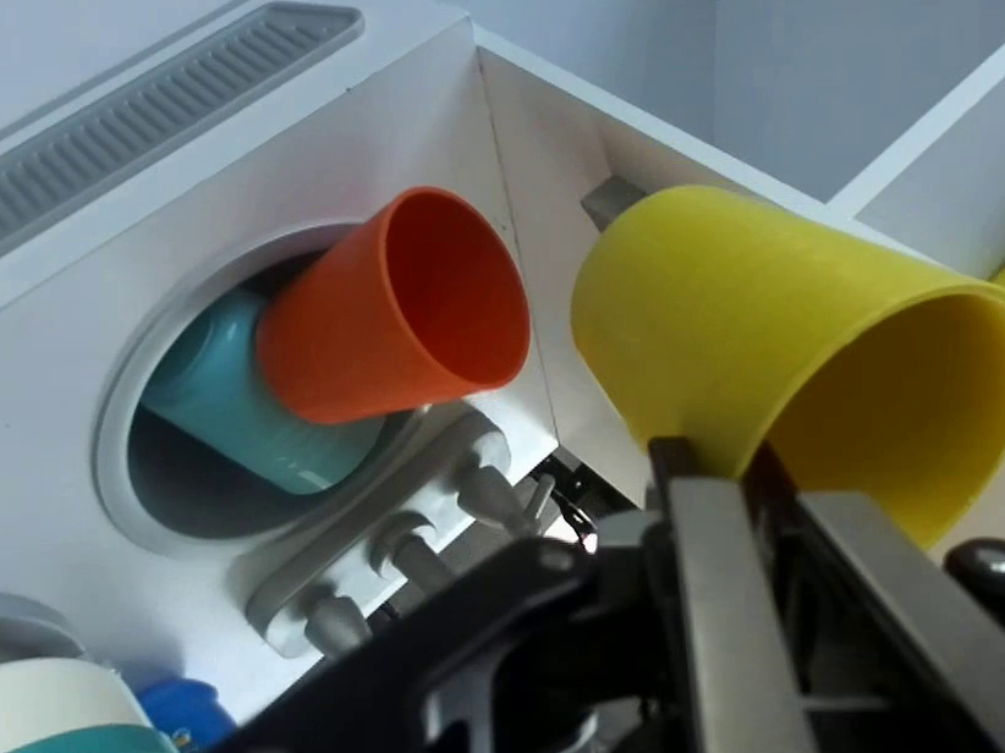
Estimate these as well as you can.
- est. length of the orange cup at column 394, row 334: 10.2 centimeters
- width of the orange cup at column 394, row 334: 6.7 centimeters
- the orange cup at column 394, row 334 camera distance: 28.7 centimeters
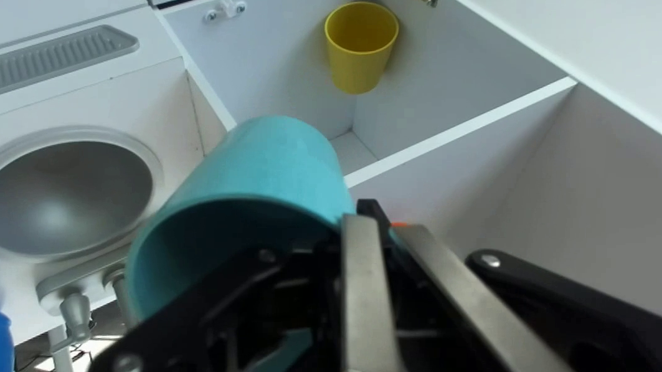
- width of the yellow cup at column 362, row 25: 7.5 centimeters
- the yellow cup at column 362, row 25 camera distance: 51.7 centimeters
